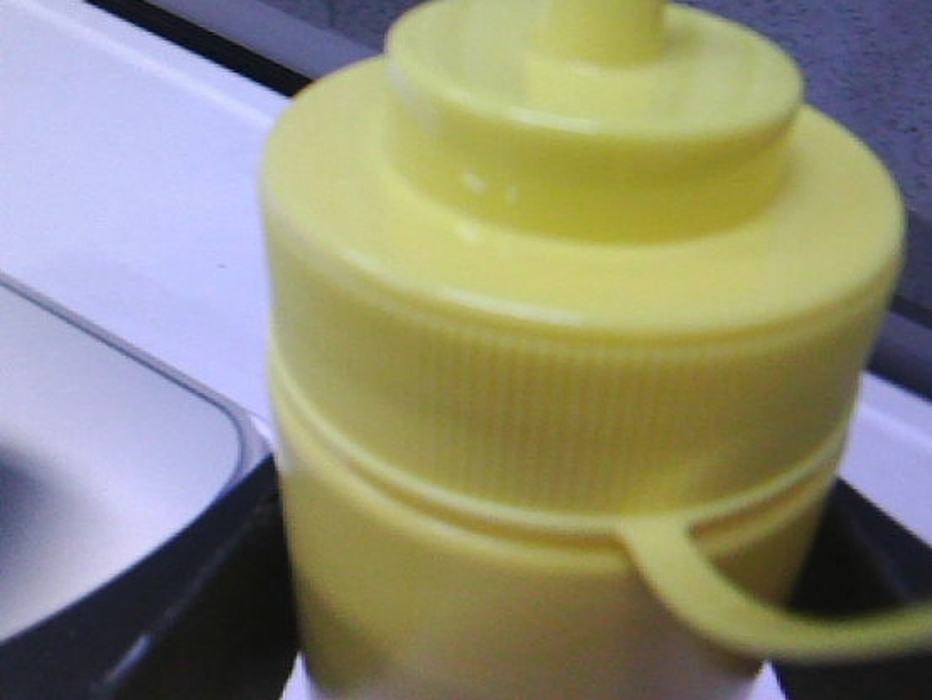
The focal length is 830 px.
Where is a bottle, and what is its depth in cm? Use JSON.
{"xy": [585, 269], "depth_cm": 6.4}
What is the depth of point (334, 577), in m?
0.077
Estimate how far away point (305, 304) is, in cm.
6.8
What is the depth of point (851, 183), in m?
0.080
